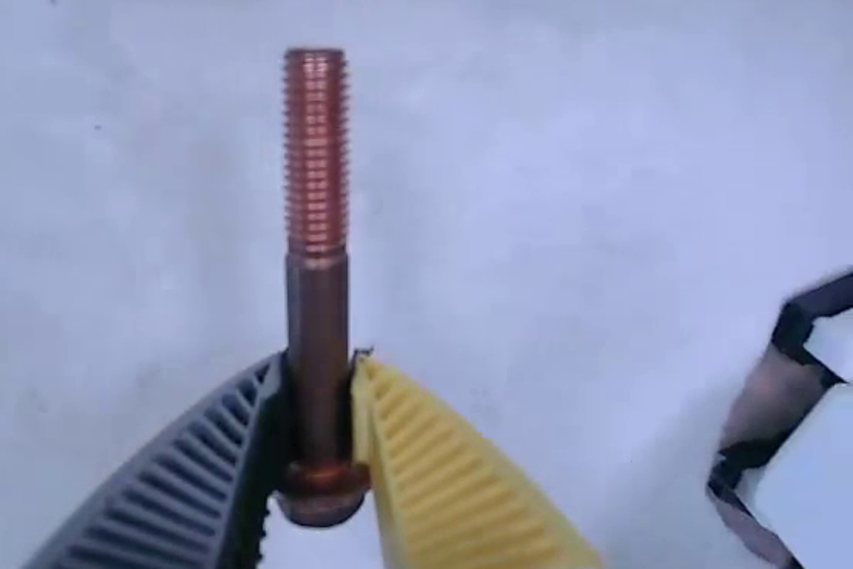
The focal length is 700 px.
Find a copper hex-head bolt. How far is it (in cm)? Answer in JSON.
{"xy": [325, 487], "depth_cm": 12.3}
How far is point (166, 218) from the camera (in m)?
0.17
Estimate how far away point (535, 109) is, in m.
0.16
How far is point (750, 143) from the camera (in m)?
0.17
